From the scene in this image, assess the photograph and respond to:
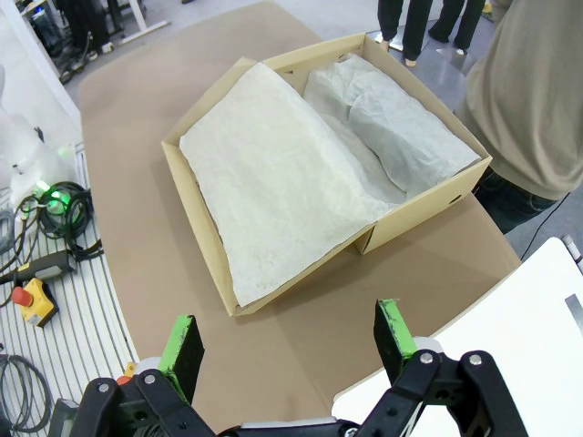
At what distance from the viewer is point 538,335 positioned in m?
0.309

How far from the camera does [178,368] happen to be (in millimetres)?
106

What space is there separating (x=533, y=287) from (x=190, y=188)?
1.672 feet

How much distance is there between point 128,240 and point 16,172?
406 mm

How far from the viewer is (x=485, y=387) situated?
77mm

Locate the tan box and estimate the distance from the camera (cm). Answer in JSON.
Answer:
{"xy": [204, 232], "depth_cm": 47.0}

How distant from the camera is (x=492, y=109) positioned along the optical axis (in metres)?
0.545

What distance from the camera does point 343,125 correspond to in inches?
22.48

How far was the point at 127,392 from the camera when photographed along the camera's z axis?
0.290 feet

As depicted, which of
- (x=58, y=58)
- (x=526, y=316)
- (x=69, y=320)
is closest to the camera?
(x=526, y=316)

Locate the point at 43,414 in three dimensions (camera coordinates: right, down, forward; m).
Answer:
(-0.542, 0.413, 0.479)

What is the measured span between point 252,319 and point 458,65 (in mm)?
2458

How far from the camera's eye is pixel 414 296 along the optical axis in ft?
1.452

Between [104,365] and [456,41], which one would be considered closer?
[104,365]

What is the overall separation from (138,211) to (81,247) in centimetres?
27.3

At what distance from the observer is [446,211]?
1.627 ft

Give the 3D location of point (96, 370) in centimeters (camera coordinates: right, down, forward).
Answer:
(-38.8, 28.9, 52.7)

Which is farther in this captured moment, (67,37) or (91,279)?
(67,37)
